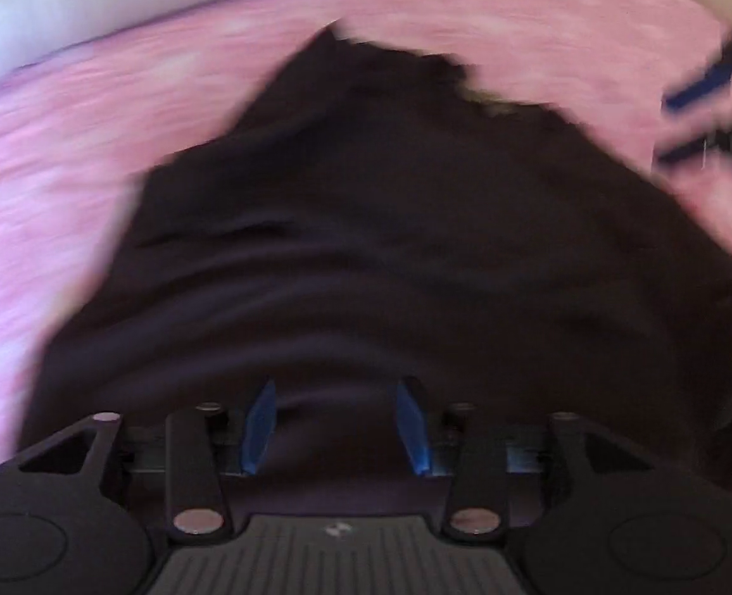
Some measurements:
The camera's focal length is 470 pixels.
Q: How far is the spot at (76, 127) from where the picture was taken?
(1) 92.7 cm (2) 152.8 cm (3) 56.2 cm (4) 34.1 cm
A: (4)
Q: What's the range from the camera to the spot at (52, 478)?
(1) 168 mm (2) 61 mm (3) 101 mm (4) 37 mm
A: (2)
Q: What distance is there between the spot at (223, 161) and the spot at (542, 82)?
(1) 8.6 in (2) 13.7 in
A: (2)
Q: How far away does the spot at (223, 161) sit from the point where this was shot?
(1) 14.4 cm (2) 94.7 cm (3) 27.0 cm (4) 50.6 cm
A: (3)
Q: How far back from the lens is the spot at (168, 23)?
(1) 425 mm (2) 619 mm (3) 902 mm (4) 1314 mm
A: (1)
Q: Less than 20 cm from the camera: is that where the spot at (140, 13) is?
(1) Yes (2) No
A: (2)
